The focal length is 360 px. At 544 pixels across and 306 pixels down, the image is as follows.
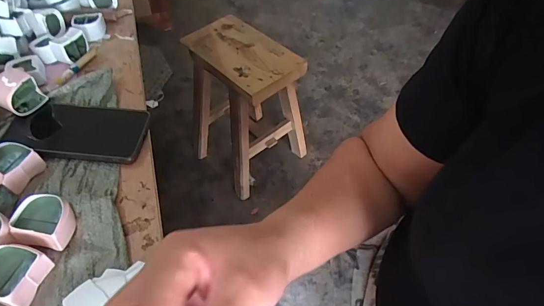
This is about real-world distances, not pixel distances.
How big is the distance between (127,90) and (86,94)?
5.1cm

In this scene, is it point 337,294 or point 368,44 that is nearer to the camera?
point 337,294

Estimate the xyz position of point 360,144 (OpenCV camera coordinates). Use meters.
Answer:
(0.091, -0.009, 0.380)

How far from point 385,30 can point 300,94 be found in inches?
24.75

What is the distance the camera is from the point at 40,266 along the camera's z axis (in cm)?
31.5

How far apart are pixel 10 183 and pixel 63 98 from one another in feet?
0.452

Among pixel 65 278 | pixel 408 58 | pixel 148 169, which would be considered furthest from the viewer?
pixel 408 58

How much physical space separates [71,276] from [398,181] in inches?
12.29

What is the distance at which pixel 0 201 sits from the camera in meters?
0.381

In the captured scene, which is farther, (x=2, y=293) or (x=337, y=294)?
(x=337, y=294)

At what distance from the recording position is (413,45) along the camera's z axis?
5.471 ft

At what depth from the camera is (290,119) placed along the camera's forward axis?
3.768 ft

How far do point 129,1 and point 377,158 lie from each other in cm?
54.0

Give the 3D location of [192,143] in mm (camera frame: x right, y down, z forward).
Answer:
(-293, -35, 1334)

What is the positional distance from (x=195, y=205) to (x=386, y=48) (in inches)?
44.67

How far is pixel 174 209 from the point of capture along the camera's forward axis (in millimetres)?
1074

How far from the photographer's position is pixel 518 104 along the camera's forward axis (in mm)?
202

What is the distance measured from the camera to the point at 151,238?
0.354 m

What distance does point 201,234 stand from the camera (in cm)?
20.4

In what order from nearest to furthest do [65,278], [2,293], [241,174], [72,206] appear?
[2,293] → [65,278] → [72,206] → [241,174]

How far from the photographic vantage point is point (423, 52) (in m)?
1.619

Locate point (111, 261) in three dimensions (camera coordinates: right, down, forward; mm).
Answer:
(-148, 100, 331)

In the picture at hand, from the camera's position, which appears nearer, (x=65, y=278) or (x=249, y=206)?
(x=65, y=278)
